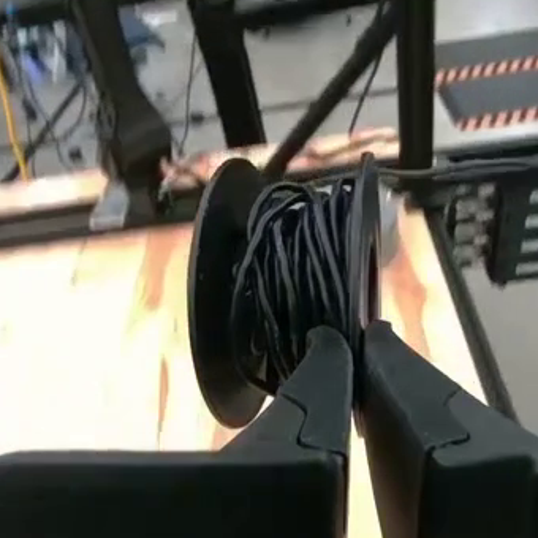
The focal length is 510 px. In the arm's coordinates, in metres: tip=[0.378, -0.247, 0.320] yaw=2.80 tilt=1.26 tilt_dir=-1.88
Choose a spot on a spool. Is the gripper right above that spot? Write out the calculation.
Spool: pixel (222, 353)
Spot straight below the gripper: below the image
Offset right in the image ≈ -0.030 m
Offset up in the image ≈ 0.010 m
Image right, in the arm's axes = (cos(yaw), sin(yaw)) = (cos(2.80), sin(2.80)) = (-0.942, 0.335)
Image up, in the arm's axes = (-sin(yaw), cos(yaw)) = (-0.335, -0.942)
Move = offset right * image right + offset up * image up = -0.030 * (-0.942, 0.335) + 0.010 * (-0.335, -0.942) = (0.025, -0.019) m
New position = tip + move = (0.378, -0.247) + (0.025, -0.019) = (0.403, -0.266) m
Length of the move = sqrt(0.025^2 + (-0.019)^2) = 0.031 m
Lined up (within 0.02 m)? 0.031 >= 0.02, so no
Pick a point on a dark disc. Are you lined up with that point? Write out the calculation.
Dark disc: pixel (231, 397)
Spot straight below the gripper: below the image
Offset right in the image ≈ -0.030 m
Offset up in the image ≈ 0.006 m
Image right, in the arm's axes = (cos(yaw), sin(yaw)) = (cos(2.80), sin(2.80)) = (-0.942, 0.335)
Image up, in the arm's axes = (-sin(yaw), cos(yaw)) = (-0.335, -0.942)
Move = offset right * image right + offset up * image up = -0.030 * (-0.942, 0.335) + 0.006 * (-0.335, -0.942) = (0.026, -0.016) m
New position = tip + move = (0.378, -0.247) + (0.026, -0.016) = (0.404, -0.263) m
Length of the move = sqrt(0.026^2 + (-0.016)^2) = 0.031 m
Lined up (within 0.02 m)? 0.031 >= 0.02, so no
